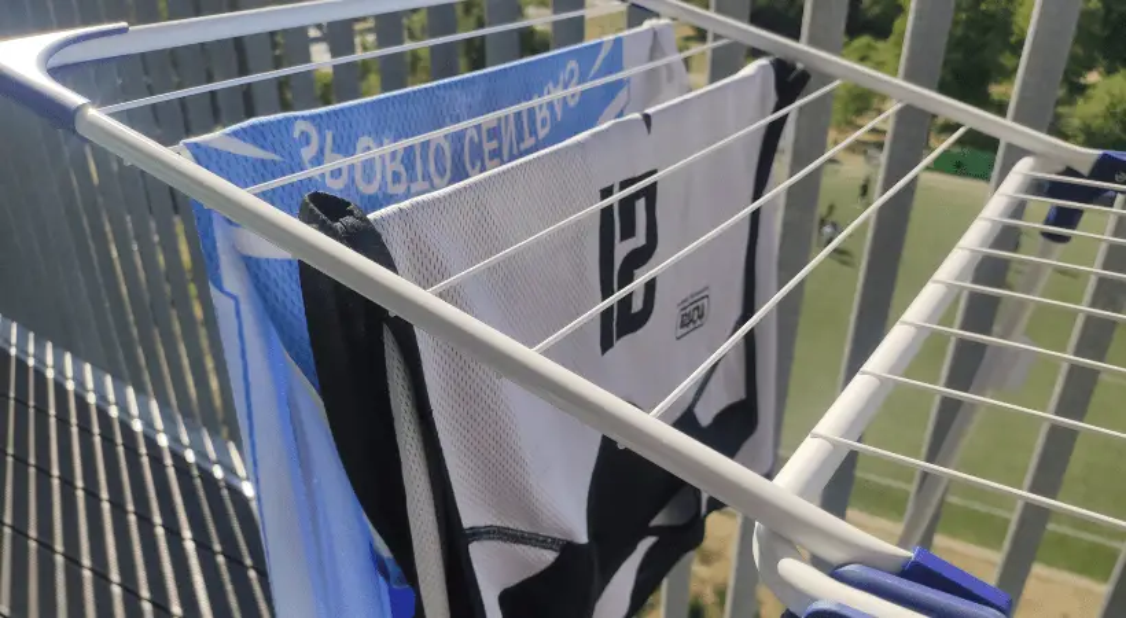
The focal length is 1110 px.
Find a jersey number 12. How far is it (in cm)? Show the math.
Position in the image: (629, 261)
Opposite edges: (609, 350), (635, 176)
Size in pixels = √((635 − 609)² + (350 − 176)²) = 176 px
Real size ≈ 19.3 cm
Depth = focal length × real size / size in pixels = 1110 × 19.3 / 176 = 121.7 cm
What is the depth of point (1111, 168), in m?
1.180
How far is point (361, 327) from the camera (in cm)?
93.7
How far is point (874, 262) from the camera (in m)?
1.507
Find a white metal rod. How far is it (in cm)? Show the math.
Position in the image: (508, 356)
Opposite edges: (83, 116), (893, 569)
Size in pixels = √((893 − 83)² + (569 − 116)²) = 928 px
Real size ≈ 70.1 cm
Depth = focal length × real size / size in pixels = 1110 × 70.1 / 928 = 83.8 cm
